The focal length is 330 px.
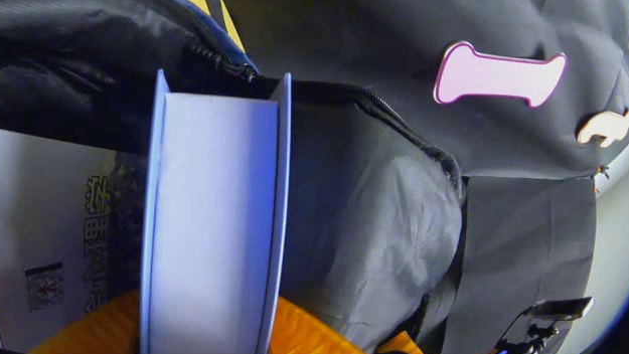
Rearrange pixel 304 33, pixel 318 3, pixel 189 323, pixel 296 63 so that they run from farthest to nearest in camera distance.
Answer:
pixel 296 63, pixel 304 33, pixel 318 3, pixel 189 323

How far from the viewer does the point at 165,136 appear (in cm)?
8.5

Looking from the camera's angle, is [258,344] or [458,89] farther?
[458,89]

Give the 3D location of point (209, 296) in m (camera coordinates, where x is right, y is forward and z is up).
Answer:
(-0.029, 0.089, -0.043)

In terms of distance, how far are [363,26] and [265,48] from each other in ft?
0.643

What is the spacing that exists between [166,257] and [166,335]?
32 millimetres

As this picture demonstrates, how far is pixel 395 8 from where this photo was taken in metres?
0.378

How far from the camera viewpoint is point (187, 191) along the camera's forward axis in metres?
0.087

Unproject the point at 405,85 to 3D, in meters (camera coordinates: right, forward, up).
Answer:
(0.181, 0.564, 0.183)

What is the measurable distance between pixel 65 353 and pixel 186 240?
0.196 feet

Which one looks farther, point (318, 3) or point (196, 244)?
point (318, 3)

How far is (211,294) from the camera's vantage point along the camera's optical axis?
0.089m

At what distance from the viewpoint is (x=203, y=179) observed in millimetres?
89

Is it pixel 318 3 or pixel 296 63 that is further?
pixel 296 63

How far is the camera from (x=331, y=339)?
4.10 inches

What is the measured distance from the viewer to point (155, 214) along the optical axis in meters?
0.084

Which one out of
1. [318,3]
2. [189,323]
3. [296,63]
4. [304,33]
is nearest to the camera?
[189,323]

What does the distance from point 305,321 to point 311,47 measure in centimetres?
49.7

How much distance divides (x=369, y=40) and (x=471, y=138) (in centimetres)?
38.0

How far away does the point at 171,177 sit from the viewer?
8.6 cm

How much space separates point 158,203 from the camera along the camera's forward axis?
84 millimetres

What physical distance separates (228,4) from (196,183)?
458 millimetres

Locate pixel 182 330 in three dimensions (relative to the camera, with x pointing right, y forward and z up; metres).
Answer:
(-0.037, 0.086, -0.057)
